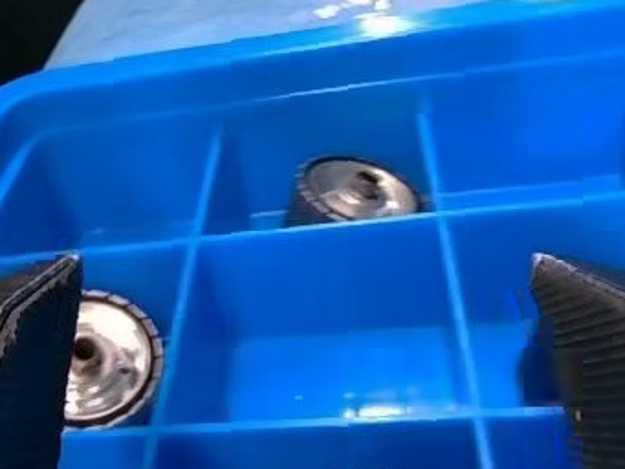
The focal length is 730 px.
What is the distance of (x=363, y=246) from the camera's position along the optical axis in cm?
16.0

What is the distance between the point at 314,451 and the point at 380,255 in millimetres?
47

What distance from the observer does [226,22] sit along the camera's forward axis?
343 millimetres

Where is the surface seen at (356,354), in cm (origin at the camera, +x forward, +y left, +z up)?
(17.2, -1.0, -2.8)

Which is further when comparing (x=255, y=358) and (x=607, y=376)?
(x=255, y=358)

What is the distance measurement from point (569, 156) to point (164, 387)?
11.9cm

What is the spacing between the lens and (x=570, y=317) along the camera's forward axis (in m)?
0.098

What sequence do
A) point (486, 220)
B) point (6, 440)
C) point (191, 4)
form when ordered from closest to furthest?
point (6, 440), point (486, 220), point (191, 4)

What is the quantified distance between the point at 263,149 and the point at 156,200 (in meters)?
0.035

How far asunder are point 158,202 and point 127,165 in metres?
0.014

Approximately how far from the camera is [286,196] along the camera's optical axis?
0.202 m

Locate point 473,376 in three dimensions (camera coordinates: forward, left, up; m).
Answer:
(0.132, -0.028, -0.025)

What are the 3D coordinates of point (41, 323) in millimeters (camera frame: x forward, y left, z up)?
(82, 32, -10)

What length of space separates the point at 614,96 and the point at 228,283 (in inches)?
4.13

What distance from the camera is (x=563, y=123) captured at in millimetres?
188

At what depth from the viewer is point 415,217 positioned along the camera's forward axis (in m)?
0.155

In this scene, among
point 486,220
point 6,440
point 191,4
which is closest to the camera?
point 6,440

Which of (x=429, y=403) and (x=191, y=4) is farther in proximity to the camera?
(x=191, y=4)

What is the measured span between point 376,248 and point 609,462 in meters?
0.077

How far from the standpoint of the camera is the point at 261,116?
189mm

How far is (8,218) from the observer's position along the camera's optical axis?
0.593 feet

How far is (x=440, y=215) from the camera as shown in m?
0.155
